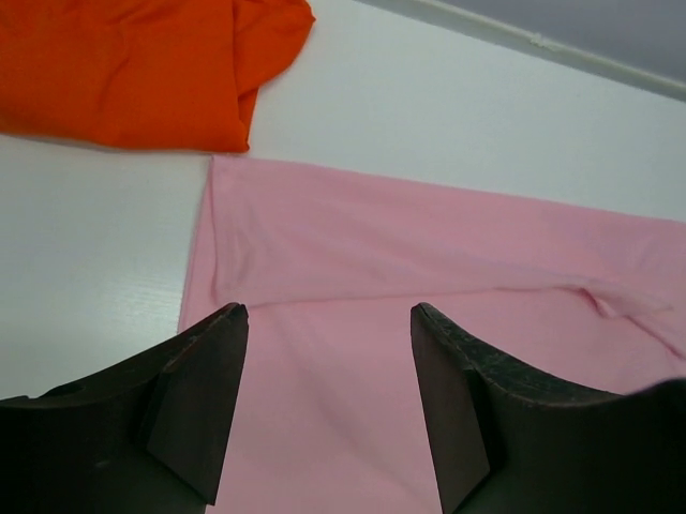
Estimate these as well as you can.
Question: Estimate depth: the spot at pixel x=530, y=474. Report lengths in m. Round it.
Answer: 0.06 meters

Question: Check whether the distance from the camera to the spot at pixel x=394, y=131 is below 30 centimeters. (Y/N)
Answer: N

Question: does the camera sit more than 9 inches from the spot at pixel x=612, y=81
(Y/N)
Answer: Y

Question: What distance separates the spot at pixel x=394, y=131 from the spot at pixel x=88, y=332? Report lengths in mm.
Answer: 333 millimeters

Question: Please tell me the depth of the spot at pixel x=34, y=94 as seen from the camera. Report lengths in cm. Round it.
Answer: 32 centimeters

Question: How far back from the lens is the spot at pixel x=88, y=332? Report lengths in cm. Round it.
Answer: 33 centimeters

